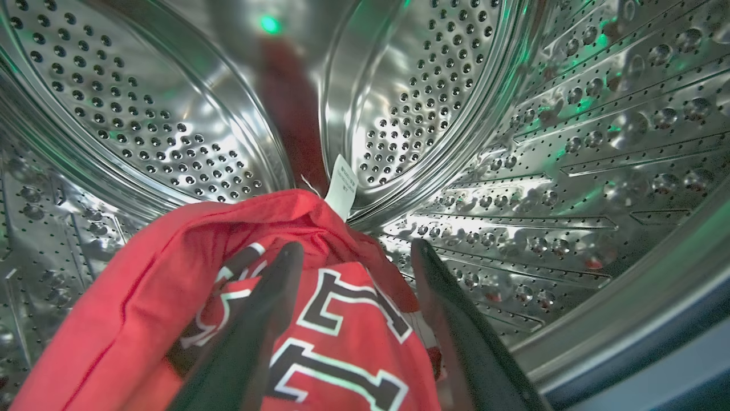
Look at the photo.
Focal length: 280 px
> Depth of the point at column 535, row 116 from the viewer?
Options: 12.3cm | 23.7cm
23.7cm
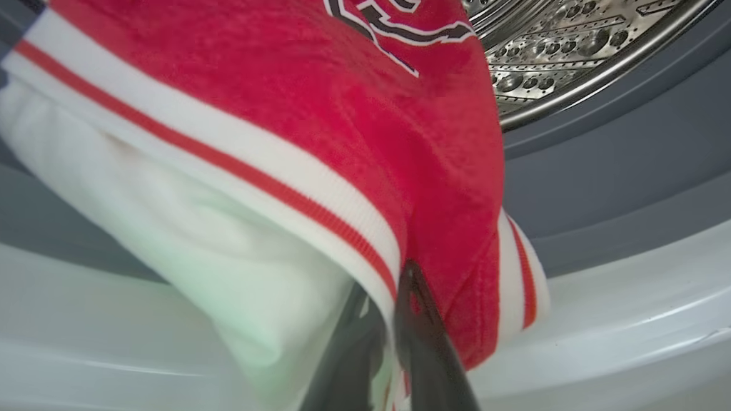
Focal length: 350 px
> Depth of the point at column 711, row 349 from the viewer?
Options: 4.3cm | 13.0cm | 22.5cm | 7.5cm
13.0cm
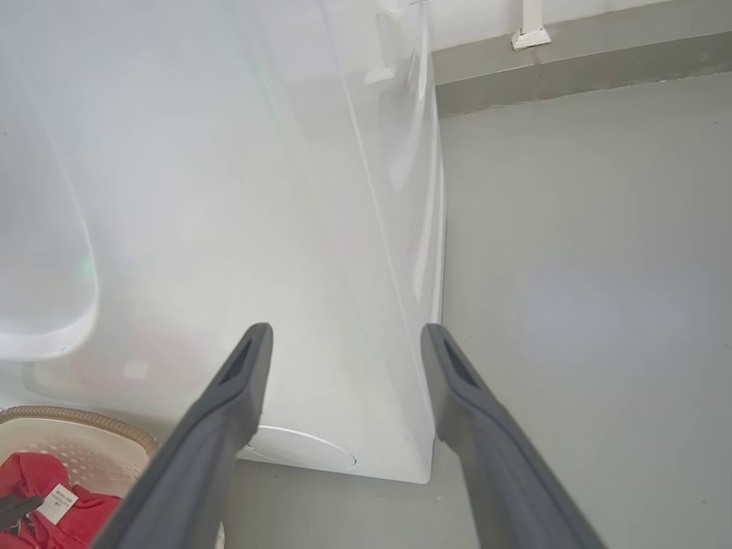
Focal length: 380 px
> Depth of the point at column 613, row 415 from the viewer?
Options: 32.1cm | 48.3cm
32.1cm
